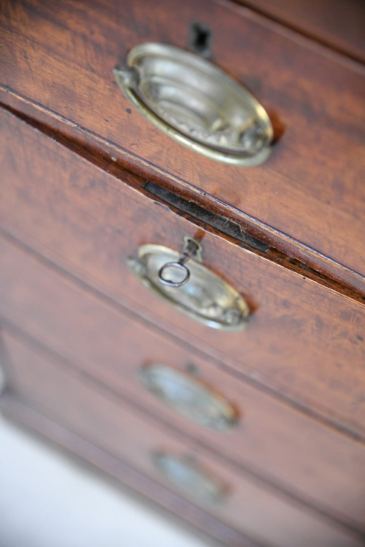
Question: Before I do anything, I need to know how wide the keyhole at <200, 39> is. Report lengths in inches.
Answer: The width across the keyhole at <200, 39> works out to 0.4 inches.

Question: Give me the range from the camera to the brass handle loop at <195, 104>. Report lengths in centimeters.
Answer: The brass handle loop at <195, 104> has a depth from the camera of 38.9 centimeters.

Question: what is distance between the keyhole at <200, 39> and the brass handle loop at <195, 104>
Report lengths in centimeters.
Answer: From the keyhole at <200, 39> to the brass handle loop at <195, 104> it is 3.5 centimeters.

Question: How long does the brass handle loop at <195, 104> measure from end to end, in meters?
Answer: The length of the brass handle loop at <195, 104> is about 0.088 meters.

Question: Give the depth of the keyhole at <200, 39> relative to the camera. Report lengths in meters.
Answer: Relative to the camera, the keyhole at <200, 39> sits at a depth of 0.366 meters.

